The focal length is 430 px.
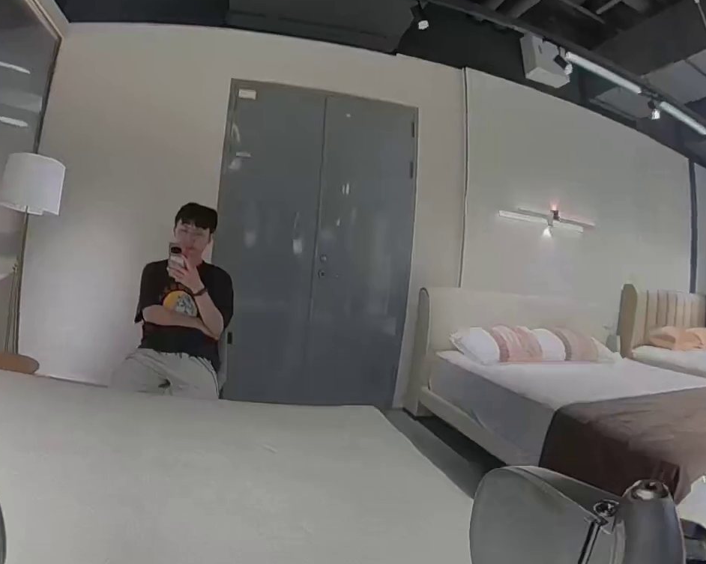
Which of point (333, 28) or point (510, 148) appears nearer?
point (333, 28)

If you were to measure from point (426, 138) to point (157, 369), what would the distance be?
2.600 meters

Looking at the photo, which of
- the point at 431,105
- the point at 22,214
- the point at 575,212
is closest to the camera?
the point at 22,214

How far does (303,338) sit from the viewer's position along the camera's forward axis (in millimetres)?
2965

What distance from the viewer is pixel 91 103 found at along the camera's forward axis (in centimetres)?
244.5

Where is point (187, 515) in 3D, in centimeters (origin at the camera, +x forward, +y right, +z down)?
(62.5, -26.1, 40.9)

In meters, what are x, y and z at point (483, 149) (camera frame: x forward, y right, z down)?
(3.339, 1.101, -1.051)

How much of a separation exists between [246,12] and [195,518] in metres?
3.079

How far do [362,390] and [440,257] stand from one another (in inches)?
45.32

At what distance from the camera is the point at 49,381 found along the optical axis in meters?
1.087

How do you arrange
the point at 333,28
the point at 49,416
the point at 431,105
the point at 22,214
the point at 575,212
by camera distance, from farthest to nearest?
the point at 575,212 > the point at 431,105 > the point at 333,28 > the point at 22,214 > the point at 49,416

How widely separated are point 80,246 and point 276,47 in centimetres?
204.9

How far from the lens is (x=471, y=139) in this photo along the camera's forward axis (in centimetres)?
330.7

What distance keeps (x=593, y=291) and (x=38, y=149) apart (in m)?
4.825

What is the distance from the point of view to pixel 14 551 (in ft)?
1.250

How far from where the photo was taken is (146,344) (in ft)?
5.421

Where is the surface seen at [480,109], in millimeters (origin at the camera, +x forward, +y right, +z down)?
(3334, 1117, -1394)

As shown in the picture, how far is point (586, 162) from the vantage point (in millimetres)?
3710

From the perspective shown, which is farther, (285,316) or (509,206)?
(509,206)

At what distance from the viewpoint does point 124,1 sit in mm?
2486

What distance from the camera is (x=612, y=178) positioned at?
3.829m

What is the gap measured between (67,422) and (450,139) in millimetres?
3199

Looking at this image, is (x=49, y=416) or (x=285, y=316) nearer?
(x=49, y=416)
